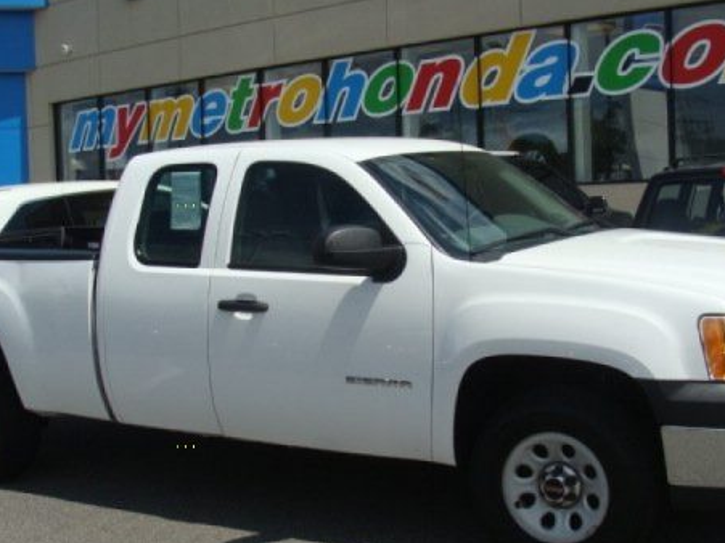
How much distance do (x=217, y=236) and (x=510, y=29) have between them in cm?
1266

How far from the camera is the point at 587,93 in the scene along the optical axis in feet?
55.5

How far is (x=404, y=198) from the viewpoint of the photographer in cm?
537

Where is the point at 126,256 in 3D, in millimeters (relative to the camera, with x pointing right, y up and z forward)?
(-1239, 80, 6004)

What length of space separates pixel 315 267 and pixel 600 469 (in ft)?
5.35

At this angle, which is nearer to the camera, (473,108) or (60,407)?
(60,407)

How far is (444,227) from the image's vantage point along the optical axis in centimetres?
528

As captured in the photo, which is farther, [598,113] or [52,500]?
[598,113]

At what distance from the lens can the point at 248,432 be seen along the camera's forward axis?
5619 millimetres

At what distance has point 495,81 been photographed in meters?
17.8

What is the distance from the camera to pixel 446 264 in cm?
505

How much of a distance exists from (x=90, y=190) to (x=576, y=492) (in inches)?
235

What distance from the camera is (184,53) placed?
22.1 meters

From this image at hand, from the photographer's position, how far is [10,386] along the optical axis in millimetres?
6726

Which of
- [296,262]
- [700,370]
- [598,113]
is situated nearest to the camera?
[700,370]

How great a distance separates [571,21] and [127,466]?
11.8m

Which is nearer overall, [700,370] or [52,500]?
[700,370]

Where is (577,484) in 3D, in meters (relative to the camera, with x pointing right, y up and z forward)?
(0.91, -0.90, 4.82)

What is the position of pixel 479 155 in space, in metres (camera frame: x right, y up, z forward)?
(0.64, 0.64, 6.26)

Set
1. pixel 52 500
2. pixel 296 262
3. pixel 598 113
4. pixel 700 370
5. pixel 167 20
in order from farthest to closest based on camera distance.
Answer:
1. pixel 167 20
2. pixel 598 113
3. pixel 52 500
4. pixel 296 262
5. pixel 700 370

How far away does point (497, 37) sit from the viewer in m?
17.7

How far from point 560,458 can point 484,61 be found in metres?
13.7

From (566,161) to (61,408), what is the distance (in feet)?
40.0
